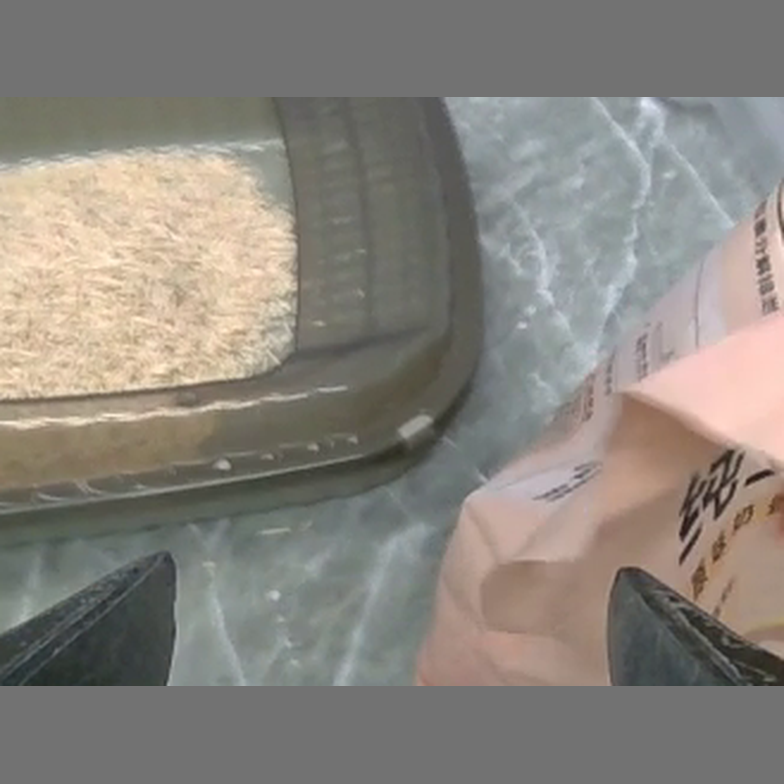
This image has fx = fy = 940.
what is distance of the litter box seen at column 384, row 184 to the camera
around 38.6 cm
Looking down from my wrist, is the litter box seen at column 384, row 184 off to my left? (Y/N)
Y
